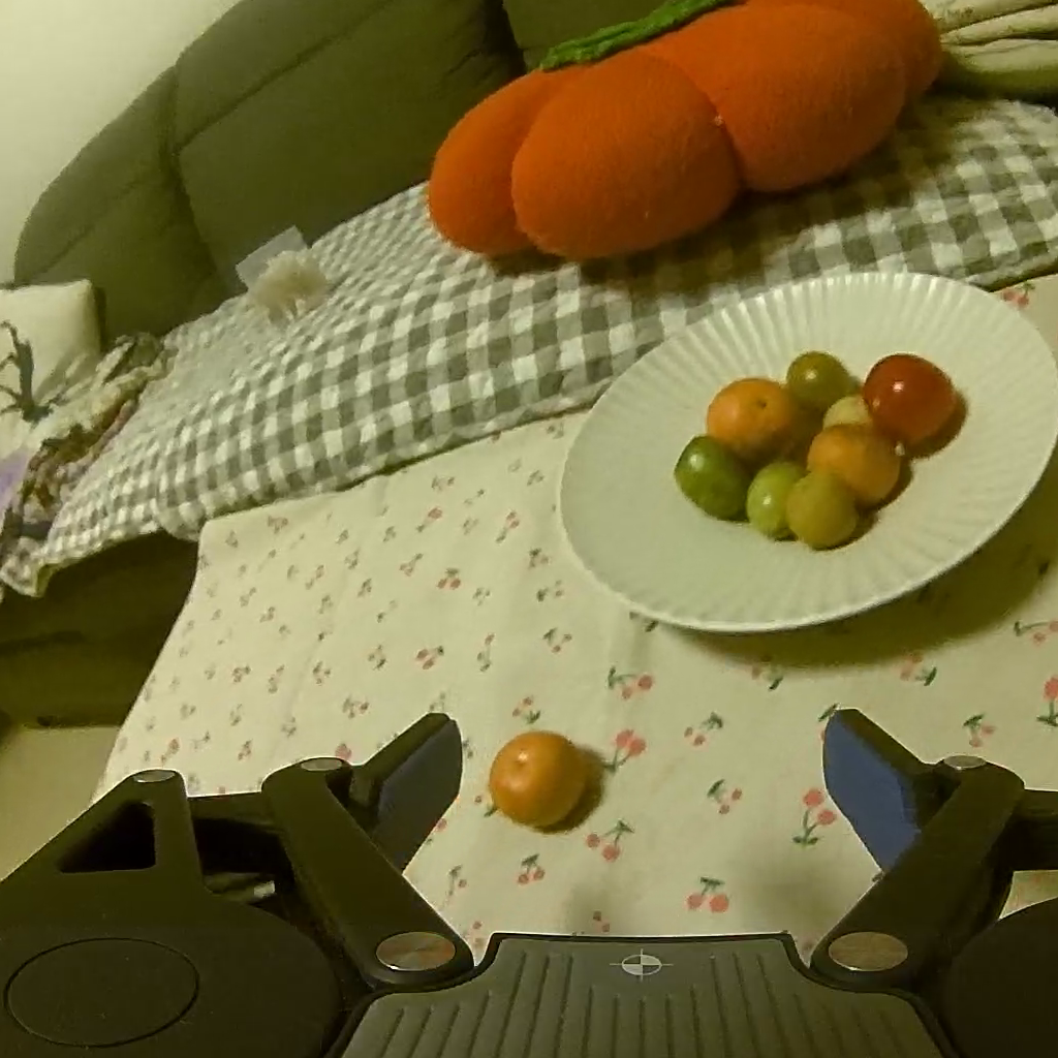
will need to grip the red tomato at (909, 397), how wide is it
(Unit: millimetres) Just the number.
37

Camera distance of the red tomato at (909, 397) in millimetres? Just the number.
285

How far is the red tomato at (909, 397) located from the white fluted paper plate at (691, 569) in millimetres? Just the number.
108

